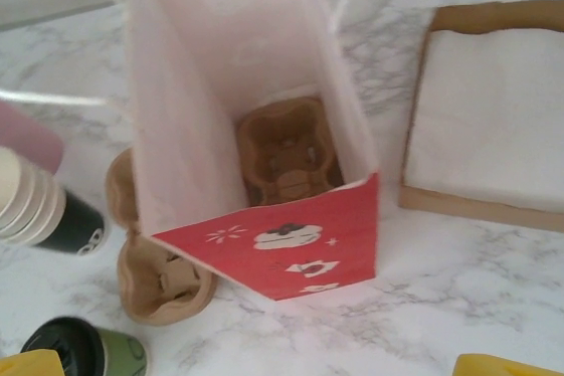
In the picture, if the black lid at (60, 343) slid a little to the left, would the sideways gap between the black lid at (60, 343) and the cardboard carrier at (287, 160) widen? Yes.
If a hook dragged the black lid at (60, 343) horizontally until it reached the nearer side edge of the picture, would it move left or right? Left.
